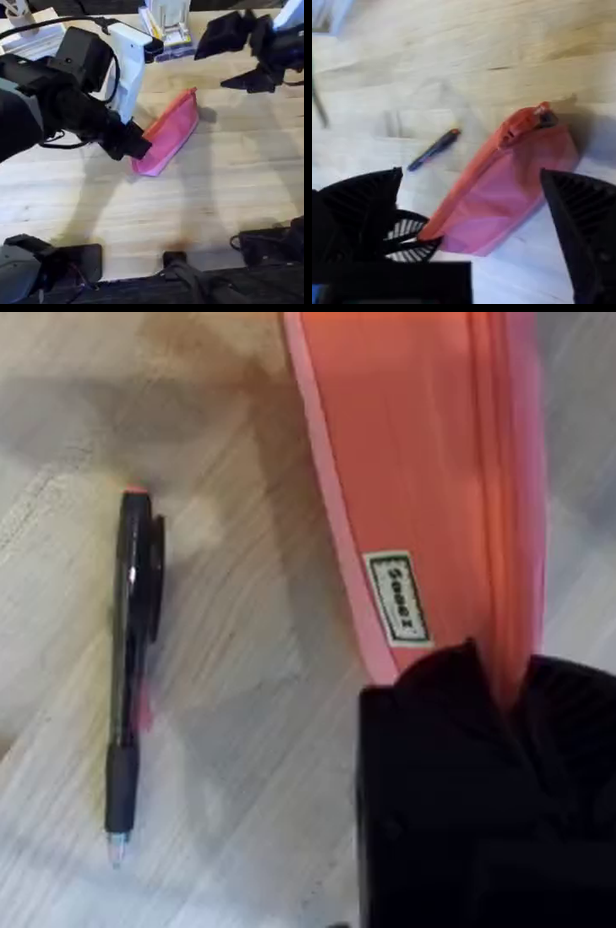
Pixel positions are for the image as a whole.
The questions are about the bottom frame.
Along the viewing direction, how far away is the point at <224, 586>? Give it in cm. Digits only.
24.6

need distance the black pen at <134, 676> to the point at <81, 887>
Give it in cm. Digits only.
8.9

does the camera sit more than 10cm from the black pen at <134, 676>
yes

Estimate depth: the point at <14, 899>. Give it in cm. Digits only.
24.5

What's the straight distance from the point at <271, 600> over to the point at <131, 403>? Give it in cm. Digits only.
8.8

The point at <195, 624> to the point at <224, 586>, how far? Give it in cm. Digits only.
1.8

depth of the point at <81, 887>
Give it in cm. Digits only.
25.0

